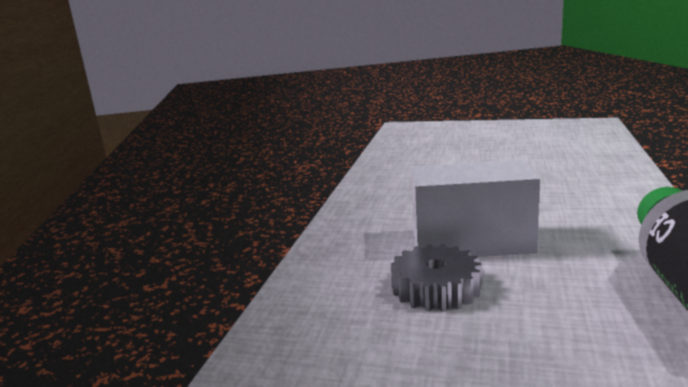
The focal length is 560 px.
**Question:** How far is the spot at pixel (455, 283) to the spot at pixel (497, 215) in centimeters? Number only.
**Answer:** 7

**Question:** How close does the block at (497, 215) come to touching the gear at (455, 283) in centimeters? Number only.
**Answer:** 1

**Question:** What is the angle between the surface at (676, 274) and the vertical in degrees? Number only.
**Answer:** 3

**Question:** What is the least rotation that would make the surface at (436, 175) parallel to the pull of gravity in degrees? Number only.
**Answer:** 90

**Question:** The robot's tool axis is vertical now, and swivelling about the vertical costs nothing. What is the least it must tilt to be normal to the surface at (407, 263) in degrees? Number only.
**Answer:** 0

